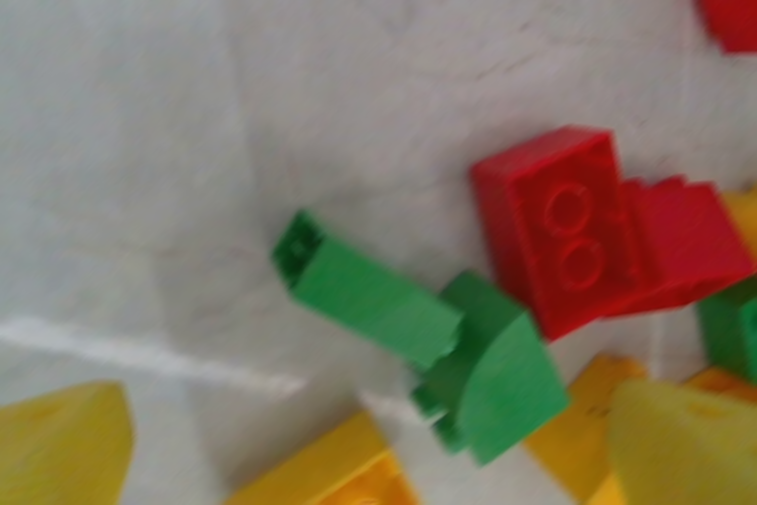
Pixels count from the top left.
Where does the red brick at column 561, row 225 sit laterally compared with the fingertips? Right 5.0 cm
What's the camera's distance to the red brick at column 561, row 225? 15.2 cm
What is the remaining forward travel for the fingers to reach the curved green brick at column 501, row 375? 3.9 cm
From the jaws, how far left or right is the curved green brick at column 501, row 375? Right 3.2 cm
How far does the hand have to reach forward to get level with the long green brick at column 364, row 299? 3.6 cm
